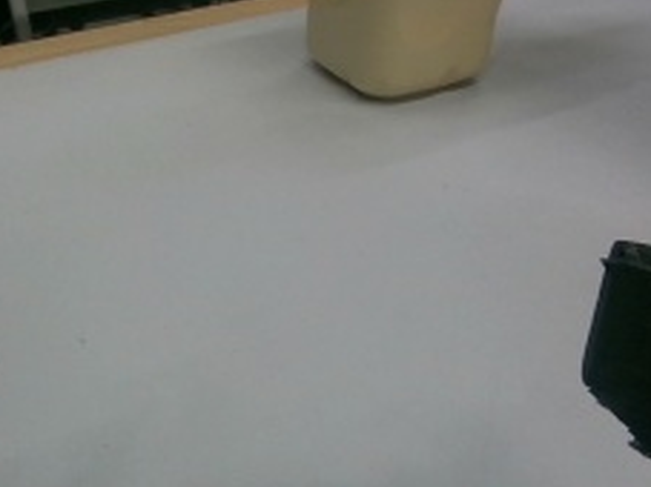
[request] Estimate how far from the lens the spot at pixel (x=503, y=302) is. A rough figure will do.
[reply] Approximately 23 cm.
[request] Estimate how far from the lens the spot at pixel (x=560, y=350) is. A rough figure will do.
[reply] Approximately 21 cm.
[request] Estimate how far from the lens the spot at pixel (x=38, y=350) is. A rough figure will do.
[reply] Approximately 19 cm.
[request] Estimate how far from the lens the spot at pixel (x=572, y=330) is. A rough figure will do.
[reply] Approximately 22 cm.
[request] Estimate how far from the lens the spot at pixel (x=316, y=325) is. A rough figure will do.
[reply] Approximately 21 cm.
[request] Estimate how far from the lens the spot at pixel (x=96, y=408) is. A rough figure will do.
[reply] Approximately 18 cm.
